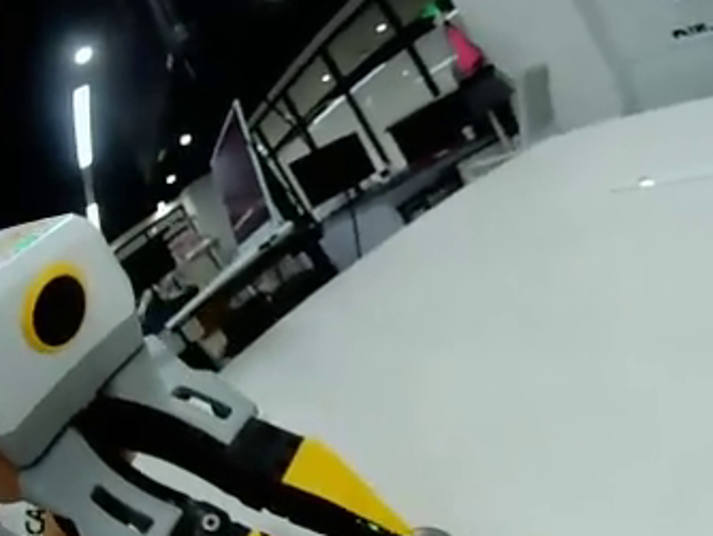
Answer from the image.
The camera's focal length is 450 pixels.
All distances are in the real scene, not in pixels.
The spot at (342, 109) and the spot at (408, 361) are 412 centimeters apart.
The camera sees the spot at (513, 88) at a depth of 217 centimeters.
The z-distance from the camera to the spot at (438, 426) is 22 centimeters.
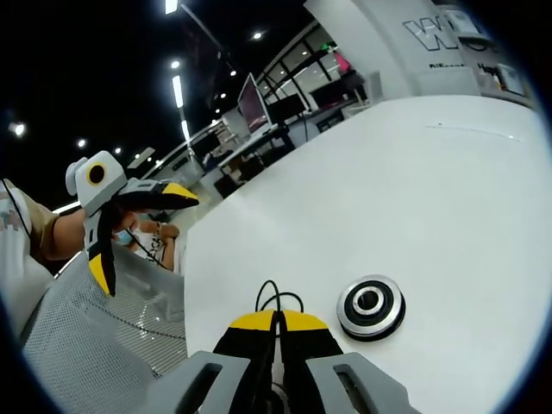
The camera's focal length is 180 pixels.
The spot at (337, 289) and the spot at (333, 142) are 45 centimeters apart.
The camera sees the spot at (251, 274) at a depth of 20 centimeters.
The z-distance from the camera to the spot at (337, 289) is 13 centimeters.
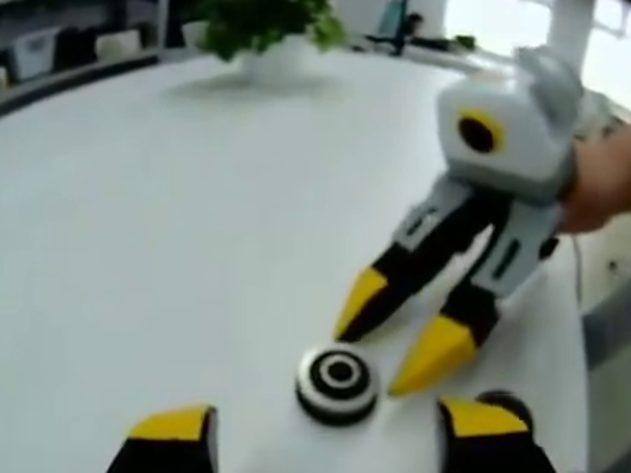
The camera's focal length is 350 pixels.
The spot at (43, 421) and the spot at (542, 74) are 32 centimeters apart.
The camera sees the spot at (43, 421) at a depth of 13 centimeters.
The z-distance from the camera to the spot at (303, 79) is 84 centimeters.
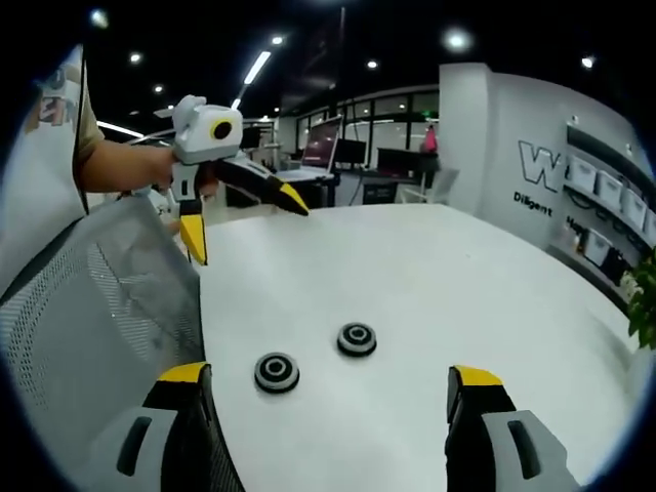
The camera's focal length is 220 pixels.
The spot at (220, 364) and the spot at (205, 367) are 13 centimeters apart.
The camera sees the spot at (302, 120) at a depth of 442 centimeters.
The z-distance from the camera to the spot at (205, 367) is 9 centimeters.
